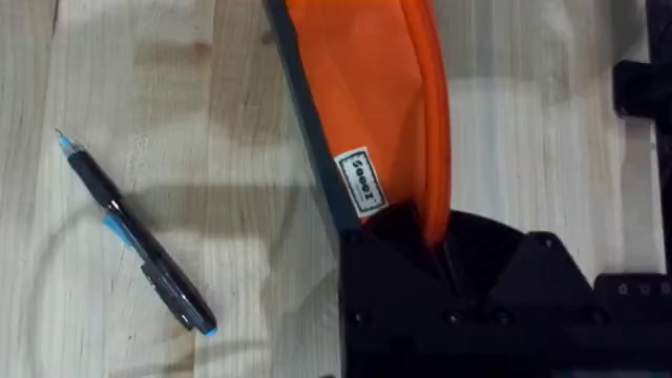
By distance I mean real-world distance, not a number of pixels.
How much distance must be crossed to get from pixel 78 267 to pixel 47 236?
0.079 feet

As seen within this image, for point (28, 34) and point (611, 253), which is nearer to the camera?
point (28, 34)

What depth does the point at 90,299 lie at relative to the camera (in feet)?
0.716

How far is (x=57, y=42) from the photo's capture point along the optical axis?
230 millimetres

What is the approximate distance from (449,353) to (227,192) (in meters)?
0.174

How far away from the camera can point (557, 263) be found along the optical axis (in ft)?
0.448

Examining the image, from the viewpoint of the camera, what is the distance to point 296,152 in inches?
10.00

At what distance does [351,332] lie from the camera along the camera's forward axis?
0.114 meters

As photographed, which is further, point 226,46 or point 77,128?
point 226,46

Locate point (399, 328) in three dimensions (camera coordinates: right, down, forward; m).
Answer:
(0.020, 0.040, 0.114)

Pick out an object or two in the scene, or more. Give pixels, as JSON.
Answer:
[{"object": "small white tag", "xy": [361, 184]}]

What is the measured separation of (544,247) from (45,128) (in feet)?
0.875

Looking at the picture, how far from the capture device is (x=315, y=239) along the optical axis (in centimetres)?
25.0

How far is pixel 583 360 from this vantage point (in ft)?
0.326

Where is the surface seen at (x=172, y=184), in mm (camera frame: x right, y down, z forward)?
(-98, -6, 235)

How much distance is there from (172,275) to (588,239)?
11.81 inches

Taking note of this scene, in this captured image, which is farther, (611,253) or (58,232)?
(611,253)

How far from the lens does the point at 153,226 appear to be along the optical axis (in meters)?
0.230
